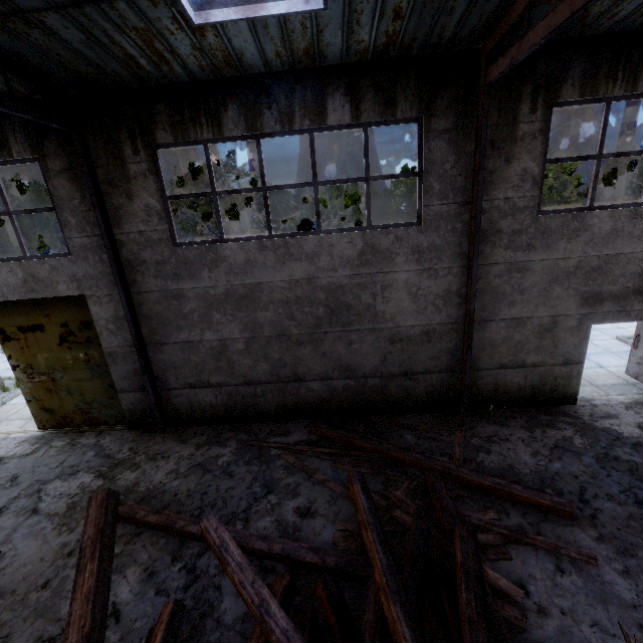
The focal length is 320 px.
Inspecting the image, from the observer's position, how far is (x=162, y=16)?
4.55 meters

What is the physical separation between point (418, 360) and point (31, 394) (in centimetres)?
1058

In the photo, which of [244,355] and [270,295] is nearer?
[270,295]

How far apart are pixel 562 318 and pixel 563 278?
98 cm

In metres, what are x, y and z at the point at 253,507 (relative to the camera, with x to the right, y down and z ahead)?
(-1.31, 3.60, 6.22)

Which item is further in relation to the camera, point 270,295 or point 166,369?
point 166,369

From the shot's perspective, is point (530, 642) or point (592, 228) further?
point (592, 228)

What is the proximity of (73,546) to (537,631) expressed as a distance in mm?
7400

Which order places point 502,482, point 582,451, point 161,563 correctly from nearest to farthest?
point 161,563
point 502,482
point 582,451

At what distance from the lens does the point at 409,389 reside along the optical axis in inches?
328

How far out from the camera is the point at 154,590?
4961 millimetres

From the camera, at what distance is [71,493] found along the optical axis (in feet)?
22.8

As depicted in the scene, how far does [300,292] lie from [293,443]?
3.68 meters

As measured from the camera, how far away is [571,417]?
7.89 meters

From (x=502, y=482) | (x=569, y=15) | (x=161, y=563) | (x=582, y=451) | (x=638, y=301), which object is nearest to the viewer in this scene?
(x=569, y=15)

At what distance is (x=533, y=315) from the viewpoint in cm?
759

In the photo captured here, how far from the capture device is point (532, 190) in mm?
6719

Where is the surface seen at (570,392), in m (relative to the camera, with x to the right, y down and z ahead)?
(6.36, 1.81, 8.22)

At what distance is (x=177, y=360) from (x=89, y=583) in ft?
18.0

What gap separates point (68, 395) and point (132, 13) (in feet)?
29.2

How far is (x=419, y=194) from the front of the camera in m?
6.86

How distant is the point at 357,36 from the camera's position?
211 inches

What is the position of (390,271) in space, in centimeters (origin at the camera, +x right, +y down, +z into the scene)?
(157, -114, 735)
